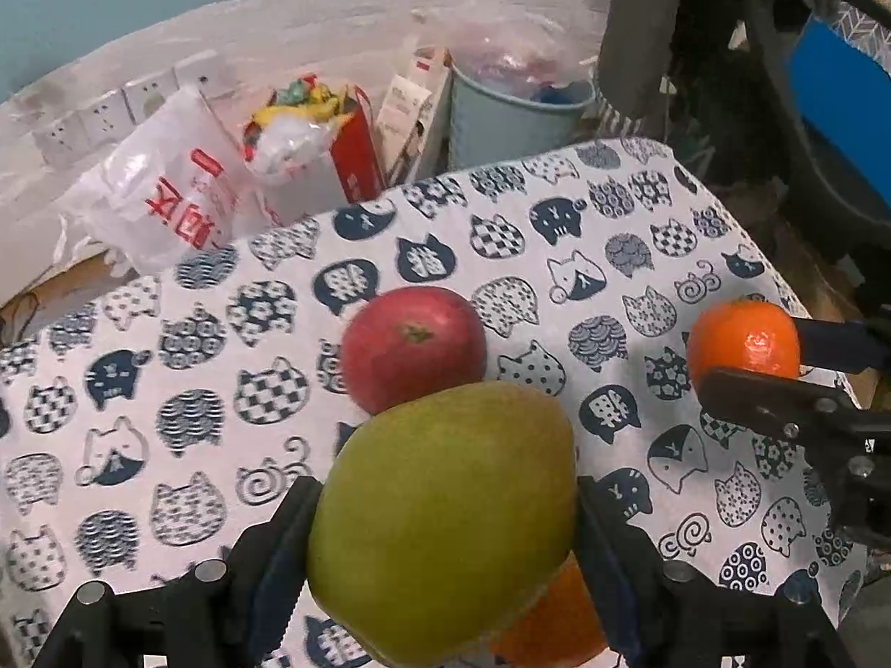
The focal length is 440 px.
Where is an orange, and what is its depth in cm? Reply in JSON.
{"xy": [558, 633], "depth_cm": 14.2}
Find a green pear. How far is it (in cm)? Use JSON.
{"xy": [445, 513], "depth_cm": 8.1}
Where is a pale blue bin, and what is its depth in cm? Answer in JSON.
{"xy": [494, 126], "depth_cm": 59.7}
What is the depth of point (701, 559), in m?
0.203
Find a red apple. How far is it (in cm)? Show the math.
Location: (409, 344)
Edge pixels: (341, 365), (481, 321)
Apparent size = sqrt((481 - 341)^2 + (365 - 321)^2) = 147 px
Real size ≈ 6.6 cm
Distance from the camera = focal length * real size / apparent size = 440 * 6.6 / 147 = 19.8 cm
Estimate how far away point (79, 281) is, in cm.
64.3
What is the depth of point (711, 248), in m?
0.292
